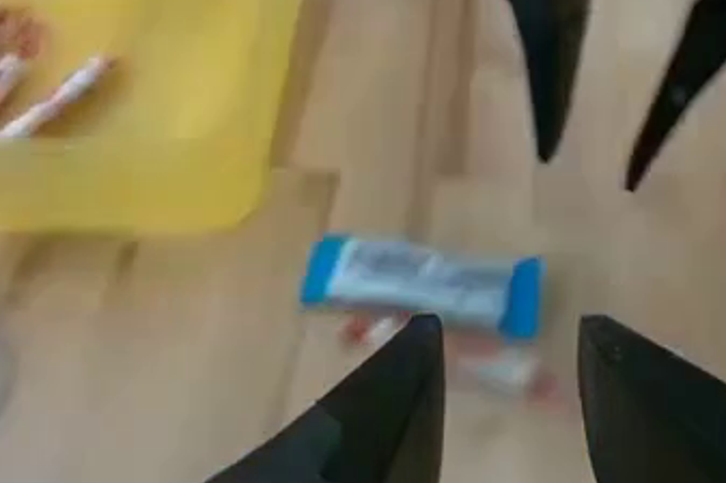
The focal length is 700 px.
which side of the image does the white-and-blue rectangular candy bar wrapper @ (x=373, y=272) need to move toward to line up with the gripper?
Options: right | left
right

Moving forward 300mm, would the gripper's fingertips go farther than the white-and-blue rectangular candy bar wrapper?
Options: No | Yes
Yes

